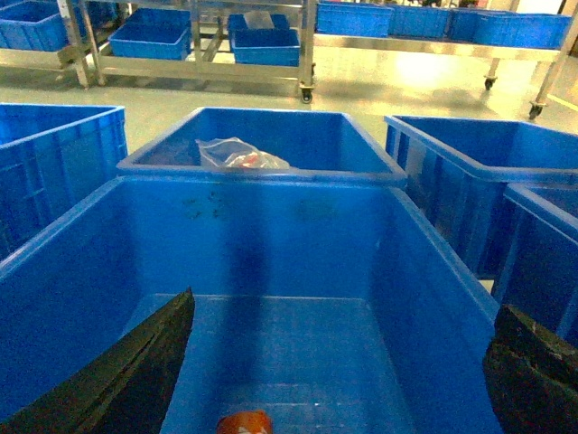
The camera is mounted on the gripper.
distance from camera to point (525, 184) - 0.436m
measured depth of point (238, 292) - 0.464m
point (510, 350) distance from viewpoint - 0.089m
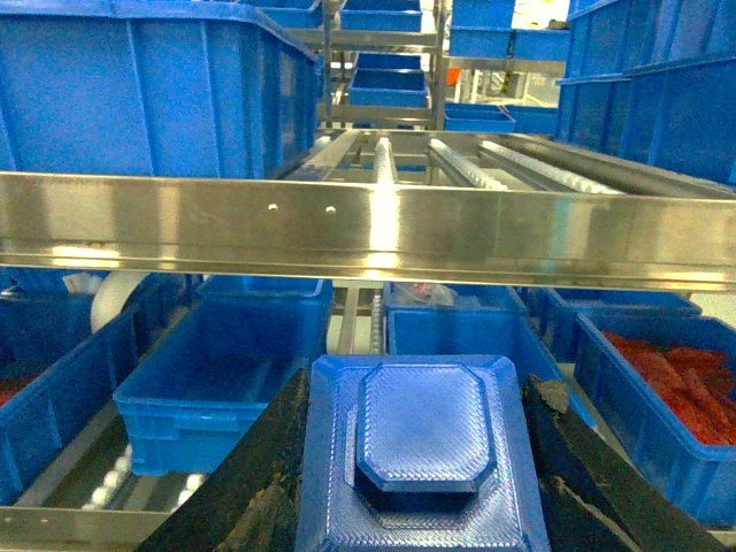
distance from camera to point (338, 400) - 0.078m
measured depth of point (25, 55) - 0.407m
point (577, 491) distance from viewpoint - 0.074m
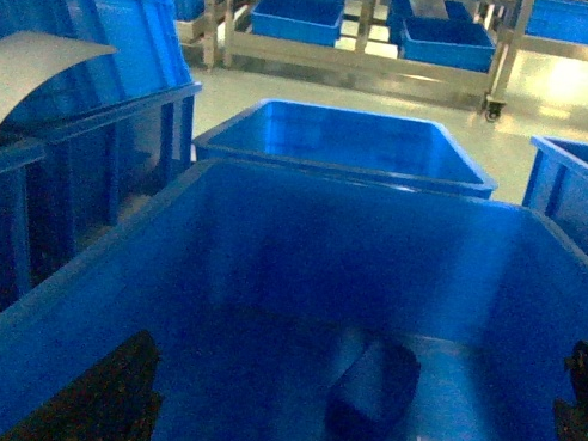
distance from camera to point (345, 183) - 0.454m
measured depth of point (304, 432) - 0.368m
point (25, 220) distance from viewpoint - 0.442m
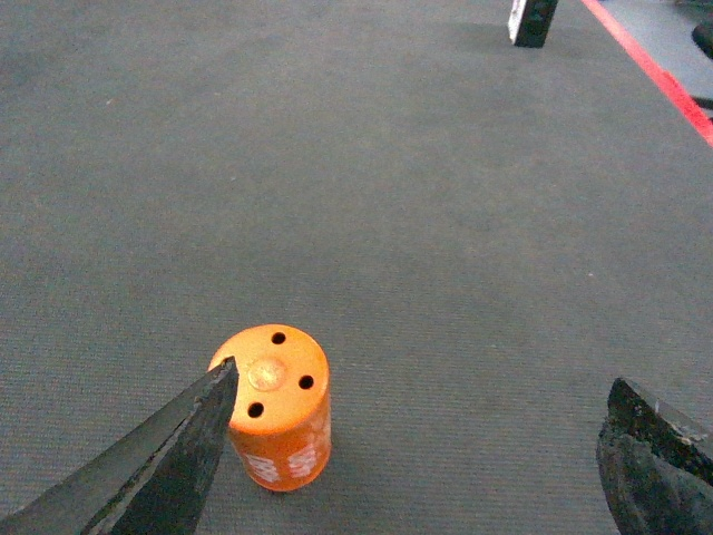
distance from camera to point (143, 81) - 0.484m
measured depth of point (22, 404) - 0.236m
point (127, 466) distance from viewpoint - 0.069m
